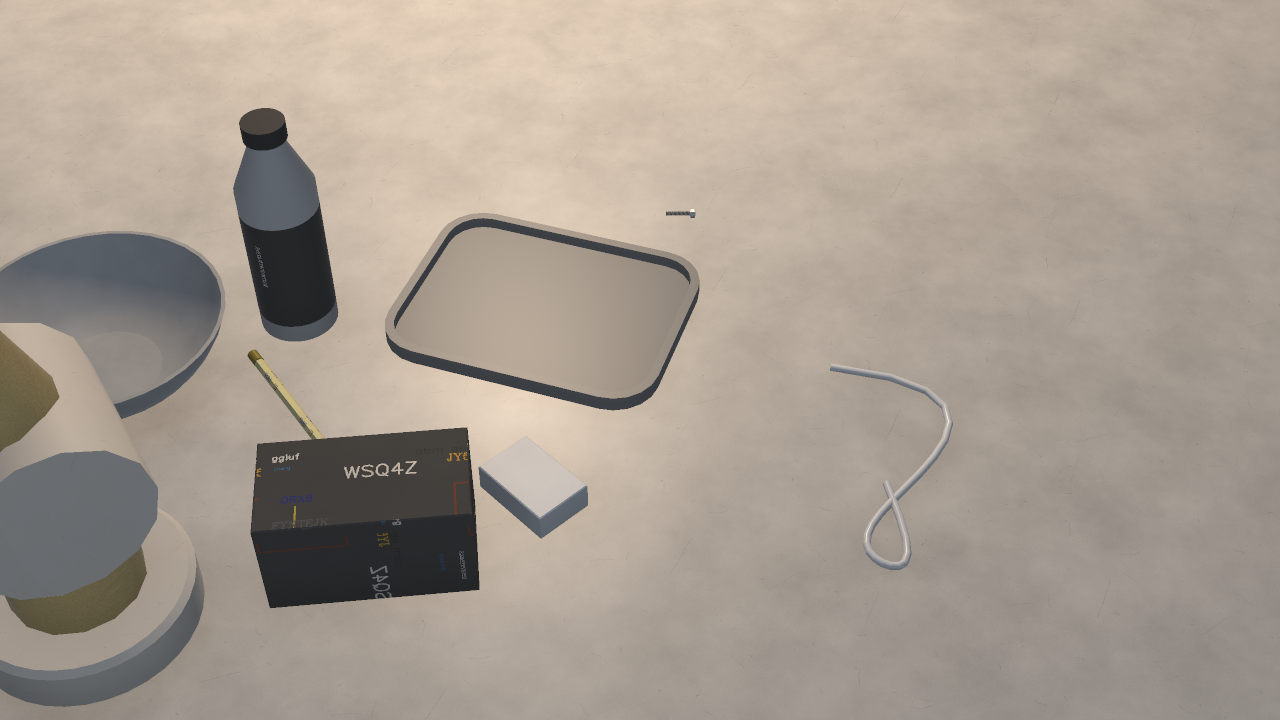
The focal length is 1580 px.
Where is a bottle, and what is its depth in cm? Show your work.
Position in the image: (283, 232)
Edge pixels: (242, 233), (321, 216)
Size in pixels = √((321 − 242)² + (233 − 216)²) = 81 px
True size ≈ 5.5 cm
Depth = focal length × true size ÷ size in pixels = 1580 × 5.5 ÷ 81 = 107.3 cm
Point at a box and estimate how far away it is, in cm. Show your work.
Position in the image: (365, 517)
Edge pixels: (251, 526), (474, 509)
Size in pixels = √((474 − 251)² + (526 − 509)²) = 224 px
True size ≈ 13.1 cm
Depth = focal length × true size ÷ size in pixels = 1580 × 13.1 ÷ 224 = 92.4 cm
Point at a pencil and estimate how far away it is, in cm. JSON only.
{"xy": [284, 395], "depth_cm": 110.6}
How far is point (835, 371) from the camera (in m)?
1.135
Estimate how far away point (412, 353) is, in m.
1.133
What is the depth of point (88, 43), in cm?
142.8
